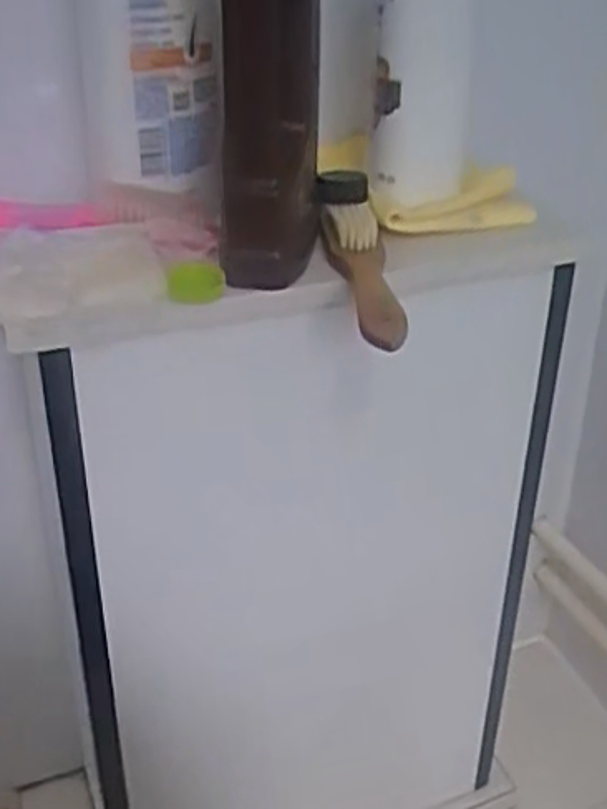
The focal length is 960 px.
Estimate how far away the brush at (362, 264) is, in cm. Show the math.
Edge pixels: (334, 170), (387, 352)
Actual size across the view ≈ 10.9 cm
Size in pixels = √((387 − 334)² + (352 − 170)²) = 190 px
Depth = focal length × actual size / size in pixels = 960 × 10.9 / 190 = 55.1 cm
